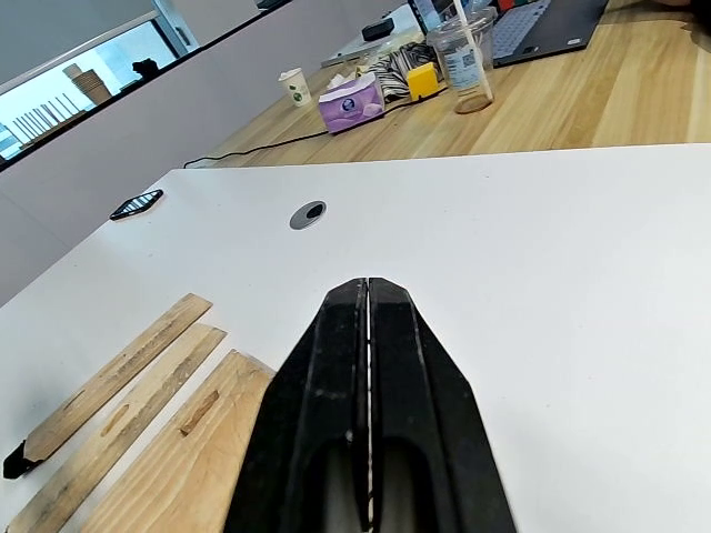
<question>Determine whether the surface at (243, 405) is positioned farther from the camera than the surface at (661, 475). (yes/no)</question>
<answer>Yes</answer>
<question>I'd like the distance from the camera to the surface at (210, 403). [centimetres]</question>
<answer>Approx. 29.7 centimetres</answer>
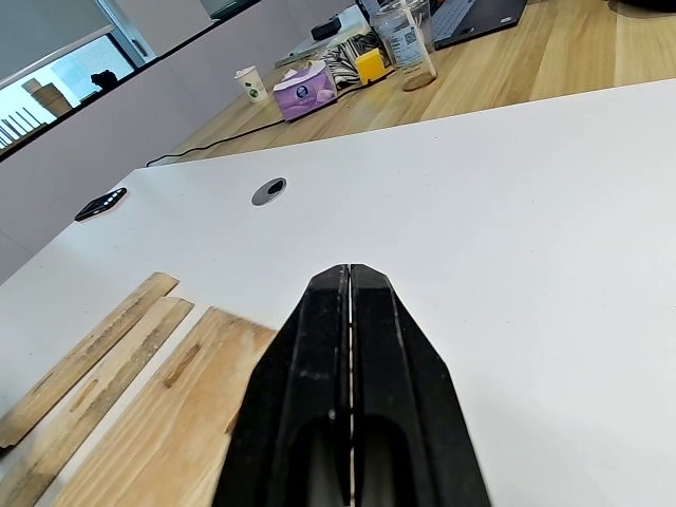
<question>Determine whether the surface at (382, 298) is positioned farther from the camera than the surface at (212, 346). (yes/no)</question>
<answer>No</answer>
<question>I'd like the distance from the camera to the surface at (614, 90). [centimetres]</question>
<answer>Approx. 31.0 centimetres</answer>
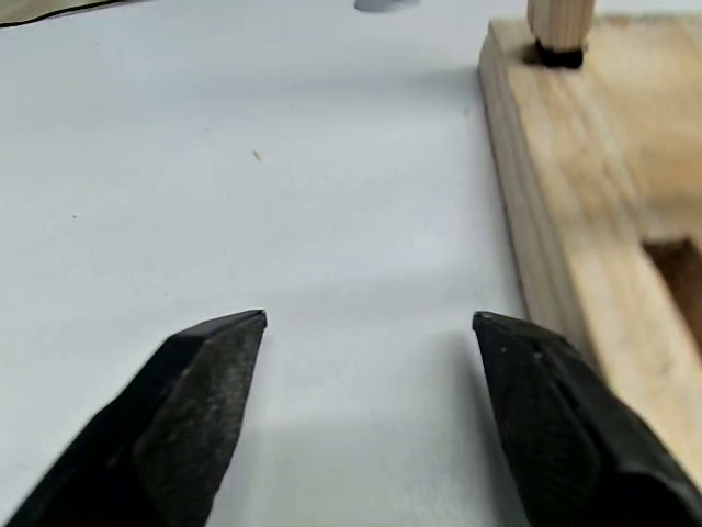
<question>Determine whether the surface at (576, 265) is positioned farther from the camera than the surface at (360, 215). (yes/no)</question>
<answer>No</answer>
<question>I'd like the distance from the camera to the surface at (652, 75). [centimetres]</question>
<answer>Approx. 14.7 centimetres</answer>
